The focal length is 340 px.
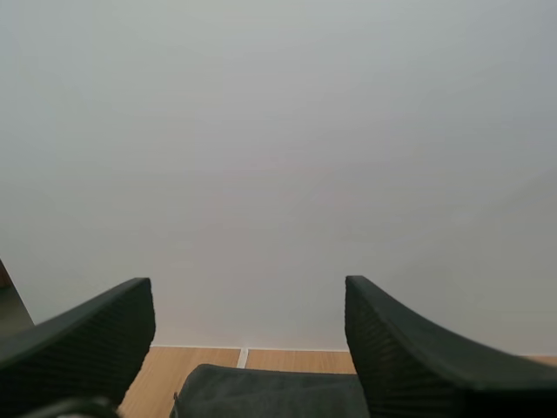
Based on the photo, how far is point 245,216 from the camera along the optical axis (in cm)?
40.8

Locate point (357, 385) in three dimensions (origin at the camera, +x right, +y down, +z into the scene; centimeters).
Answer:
(9.1, 22.2, 41.8)

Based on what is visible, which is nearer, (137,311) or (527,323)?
(137,311)

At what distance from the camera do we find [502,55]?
0.310 meters

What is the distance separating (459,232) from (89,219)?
45.7cm

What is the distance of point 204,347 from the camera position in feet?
1.657

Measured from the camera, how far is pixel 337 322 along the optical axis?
46.0 centimetres

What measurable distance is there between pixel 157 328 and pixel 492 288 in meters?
0.460

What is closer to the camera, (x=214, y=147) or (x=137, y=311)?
(x=137, y=311)

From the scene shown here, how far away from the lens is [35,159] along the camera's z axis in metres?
0.406

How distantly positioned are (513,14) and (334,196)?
0.232 m

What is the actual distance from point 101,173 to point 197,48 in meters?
0.192

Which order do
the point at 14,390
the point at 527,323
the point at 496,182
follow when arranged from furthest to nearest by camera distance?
the point at 527,323
the point at 496,182
the point at 14,390

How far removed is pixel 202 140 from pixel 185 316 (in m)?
0.262

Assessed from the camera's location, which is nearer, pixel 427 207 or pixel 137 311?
pixel 137 311

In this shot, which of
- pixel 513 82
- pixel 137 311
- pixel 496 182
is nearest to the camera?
pixel 137 311

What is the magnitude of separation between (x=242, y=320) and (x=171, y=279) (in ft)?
0.375

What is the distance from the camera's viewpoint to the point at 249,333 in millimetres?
485

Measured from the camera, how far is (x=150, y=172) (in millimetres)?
397

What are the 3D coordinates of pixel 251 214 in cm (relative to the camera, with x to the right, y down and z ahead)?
(-4.0, 0.9, 40.6)

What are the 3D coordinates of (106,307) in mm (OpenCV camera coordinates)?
(-48, 27, 91)

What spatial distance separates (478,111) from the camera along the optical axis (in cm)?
33.2

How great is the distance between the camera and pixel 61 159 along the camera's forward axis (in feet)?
1.318
